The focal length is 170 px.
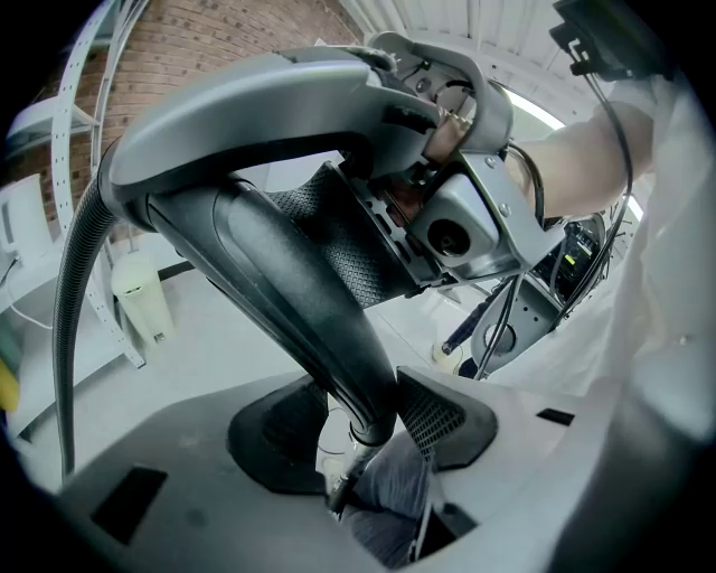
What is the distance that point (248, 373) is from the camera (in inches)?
25.75

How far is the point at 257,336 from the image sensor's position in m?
0.824

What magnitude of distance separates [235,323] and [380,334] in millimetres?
965

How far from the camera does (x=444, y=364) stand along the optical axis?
1182 mm

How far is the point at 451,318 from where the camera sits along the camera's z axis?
1812 millimetres

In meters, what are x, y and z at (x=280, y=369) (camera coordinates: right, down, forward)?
(-0.399, 0.420, 0.734)

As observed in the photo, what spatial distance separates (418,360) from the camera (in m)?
1.131

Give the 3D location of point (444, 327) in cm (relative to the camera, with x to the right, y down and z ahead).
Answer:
(85.4, 44.2, 161.6)

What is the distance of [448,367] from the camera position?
1.160 metres

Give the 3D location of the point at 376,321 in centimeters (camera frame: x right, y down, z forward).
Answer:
(11.8, 29.7, 132.5)

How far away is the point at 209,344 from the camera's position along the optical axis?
2.169ft

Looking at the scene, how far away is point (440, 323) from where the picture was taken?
1640mm

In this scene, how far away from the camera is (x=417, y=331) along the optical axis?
1403 mm
